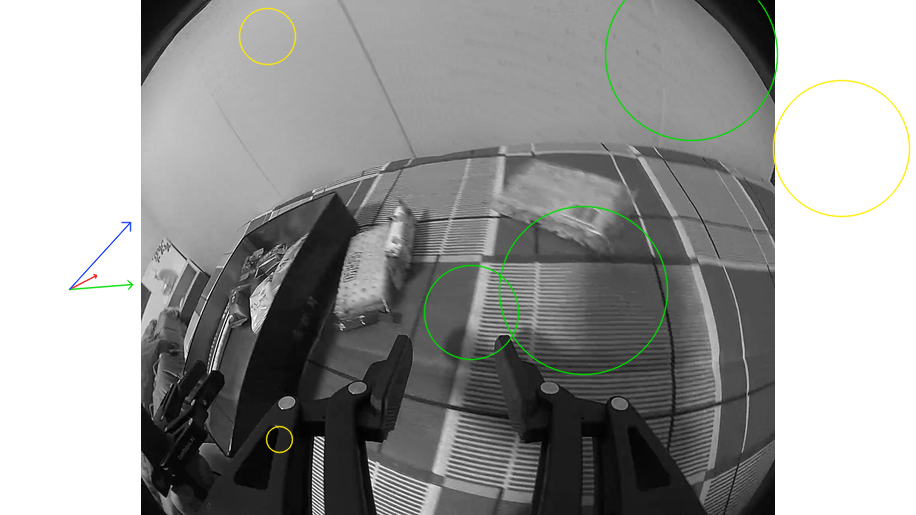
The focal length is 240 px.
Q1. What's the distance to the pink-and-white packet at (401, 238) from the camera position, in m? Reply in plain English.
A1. Its depth is about 0.192 meters.

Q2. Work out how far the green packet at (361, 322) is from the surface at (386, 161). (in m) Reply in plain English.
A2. About 0.309 meters apart.

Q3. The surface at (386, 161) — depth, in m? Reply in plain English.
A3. 0.375 meters.

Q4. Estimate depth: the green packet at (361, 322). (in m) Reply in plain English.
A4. That's 0.177 meters.

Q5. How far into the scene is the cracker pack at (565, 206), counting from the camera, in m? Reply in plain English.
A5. Roughly 0.161 meters from the viewpoint.

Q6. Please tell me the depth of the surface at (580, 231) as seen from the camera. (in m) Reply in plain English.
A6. Depth: 0.153 meters.

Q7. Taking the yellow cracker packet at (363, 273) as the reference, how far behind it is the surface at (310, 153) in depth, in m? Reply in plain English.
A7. Roughly 0.180 meters farther from the camera.

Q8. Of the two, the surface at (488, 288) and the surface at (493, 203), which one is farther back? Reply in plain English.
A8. The surface at (493, 203) is the farther one.

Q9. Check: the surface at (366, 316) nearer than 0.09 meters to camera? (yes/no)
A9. no

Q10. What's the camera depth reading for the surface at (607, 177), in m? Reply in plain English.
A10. Somewhere near 0.195 meters.

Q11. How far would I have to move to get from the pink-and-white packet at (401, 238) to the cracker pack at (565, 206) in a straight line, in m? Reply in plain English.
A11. Just about 0.130 meters.

